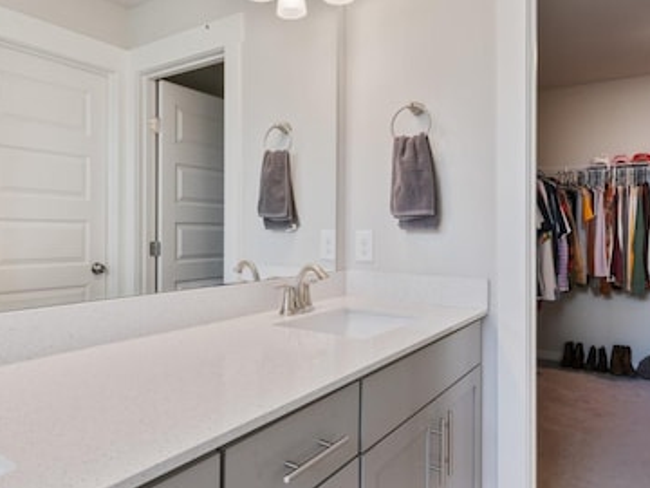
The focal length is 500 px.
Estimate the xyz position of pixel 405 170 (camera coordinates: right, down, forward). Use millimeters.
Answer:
(281, -258, 1779)

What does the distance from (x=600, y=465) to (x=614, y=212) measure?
2112mm

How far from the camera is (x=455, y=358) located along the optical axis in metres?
1.48

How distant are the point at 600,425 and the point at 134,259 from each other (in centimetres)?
285

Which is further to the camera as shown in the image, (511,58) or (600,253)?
(600,253)

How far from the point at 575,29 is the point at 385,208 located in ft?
7.08

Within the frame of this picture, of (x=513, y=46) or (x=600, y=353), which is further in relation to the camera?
(x=600, y=353)

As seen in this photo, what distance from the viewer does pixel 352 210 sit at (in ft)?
6.48

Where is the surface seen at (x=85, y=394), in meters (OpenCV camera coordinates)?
(-0.40, 0.25, 0.83)

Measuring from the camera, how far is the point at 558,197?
3.78 m

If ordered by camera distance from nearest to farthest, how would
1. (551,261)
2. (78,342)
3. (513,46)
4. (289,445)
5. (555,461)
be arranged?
(289,445) < (78,342) < (513,46) < (555,461) < (551,261)

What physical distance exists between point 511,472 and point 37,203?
5.20ft

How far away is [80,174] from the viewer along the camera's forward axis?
114cm

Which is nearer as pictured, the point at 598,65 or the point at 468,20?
the point at 468,20

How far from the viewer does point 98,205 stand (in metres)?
1.18

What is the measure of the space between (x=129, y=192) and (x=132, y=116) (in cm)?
19

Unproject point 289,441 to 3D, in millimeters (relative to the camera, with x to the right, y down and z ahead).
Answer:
(-58, 321, 819)

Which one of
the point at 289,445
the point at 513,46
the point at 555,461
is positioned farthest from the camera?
the point at 555,461

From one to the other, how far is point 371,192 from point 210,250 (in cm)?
70

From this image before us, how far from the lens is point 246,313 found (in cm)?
161

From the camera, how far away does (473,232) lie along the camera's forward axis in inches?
68.2

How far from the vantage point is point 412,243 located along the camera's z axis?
1.85 metres

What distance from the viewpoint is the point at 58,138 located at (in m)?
1.09
